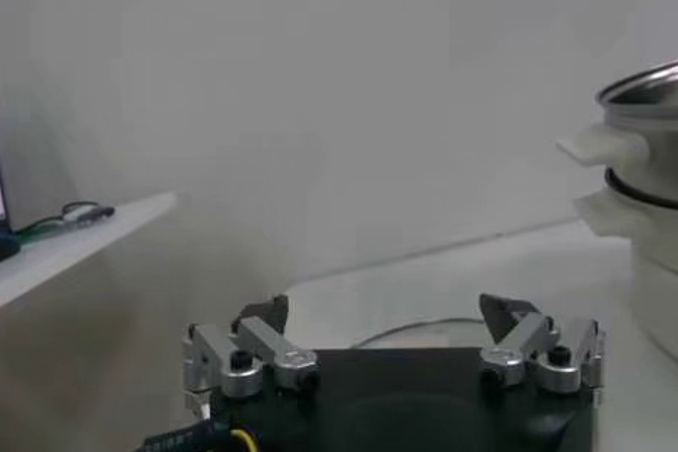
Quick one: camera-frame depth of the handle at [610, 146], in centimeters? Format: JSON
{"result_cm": 35.5}
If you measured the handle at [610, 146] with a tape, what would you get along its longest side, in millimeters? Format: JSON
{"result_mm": 74}
